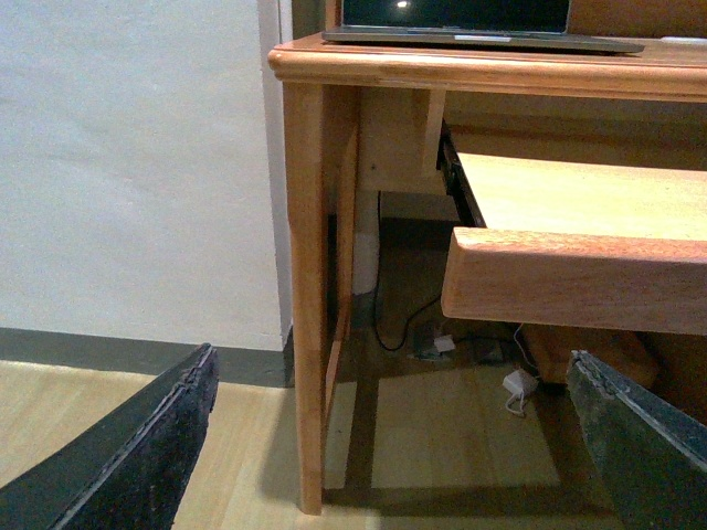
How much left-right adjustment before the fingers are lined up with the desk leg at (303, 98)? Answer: Left: 5.3 centimeters
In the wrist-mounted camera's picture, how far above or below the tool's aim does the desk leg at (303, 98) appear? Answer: Up: 0.6 centimeters
